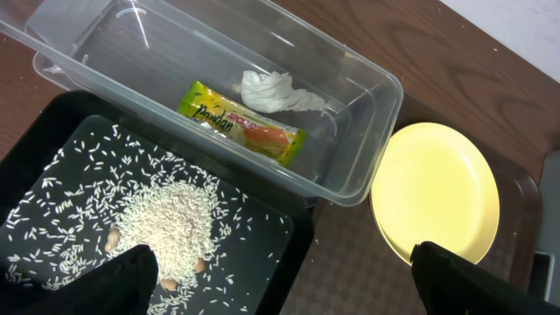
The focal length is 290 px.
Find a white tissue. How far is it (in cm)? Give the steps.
Position in the image: (269, 95)
Edge pixels: (240, 91), (314, 93)
Apparent size = sqrt((314 - 240)**2 + (93 - 91)**2) = 74 px
Physical size ~ 8.3 cm
Depth = focal length * physical size / apparent size = 290 * 8.3 / 74 = 32.5 cm
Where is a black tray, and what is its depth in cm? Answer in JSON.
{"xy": [79, 117], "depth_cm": 28.1}
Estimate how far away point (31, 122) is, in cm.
27.5
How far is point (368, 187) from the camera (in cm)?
23.6
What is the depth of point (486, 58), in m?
0.440
